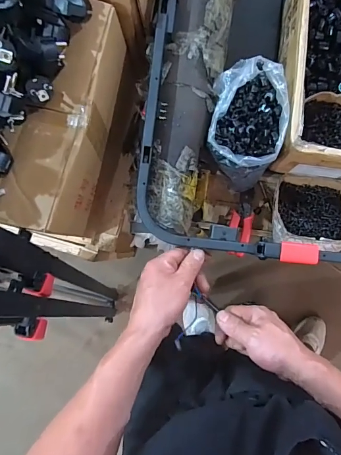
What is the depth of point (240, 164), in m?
0.618
